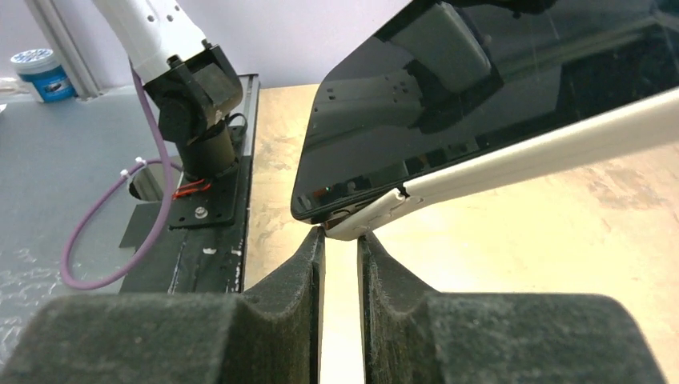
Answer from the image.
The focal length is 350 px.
Question: What's the depth of pixel (x=236, y=83) in this frame? Reply in plain English.
Answer: 37.6 cm or so.

Question: Say the depth of pixel (x=190, y=158). Reply in plain English.
Answer: Approximately 40.0 cm.

Question: What's the range from the camera to pixel (x=301, y=102)? Reply in plain English.
Answer: The depth is 59.4 cm.

Question: Report the point-to-point distance between pixel (x=545, y=110) and pixel (x=589, y=58). Reply in plain English.
Answer: ~1.1 cm

Question: Give me the direct distance from pixel (x=301, y=102) to pixel (x=482, y=132). Reply in plain English.
Answer: Best guess: 55.3 cm.

Question: which one is more distant pixel (x=589, y=58) or pixel (x=656, y=327)
Reply in plain English.
Answer: My answer is pixel (x=656, y=327).

Question: Find the distance between pixel (x=482, y=132) and the camera. Reply in plain English.
Answer: 7.1 cm.

